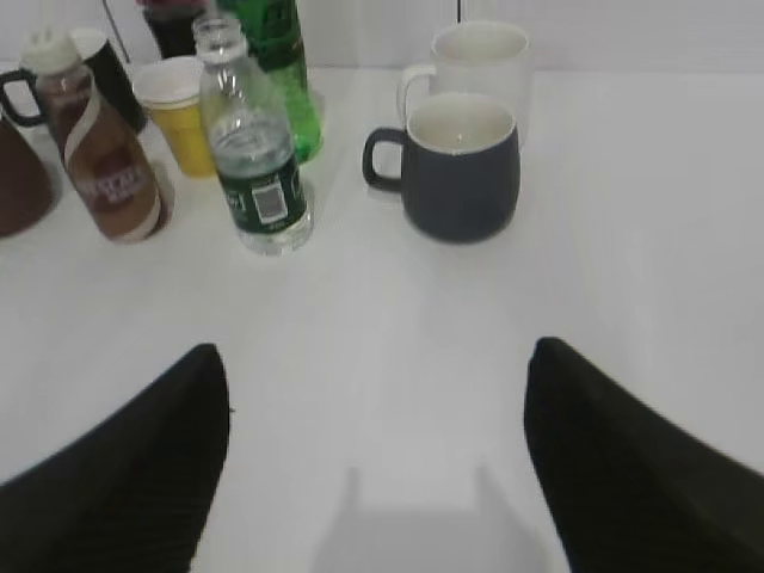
Q1. In which direction, rightward or leftward from the camera, would a sideways sweep of the bottle at (245, 119) bring it into contact with the dark grey mug at (457, 184)?
A1. rightward

Q2. Which side of the dark grey mug at (457, 184) is its far side from the gripper, left or right, as the camera sees it?
A2. right

Q3. In a vertically flipped version of this photo, is the bottle at (245, 119) on the right or left?
A3. left

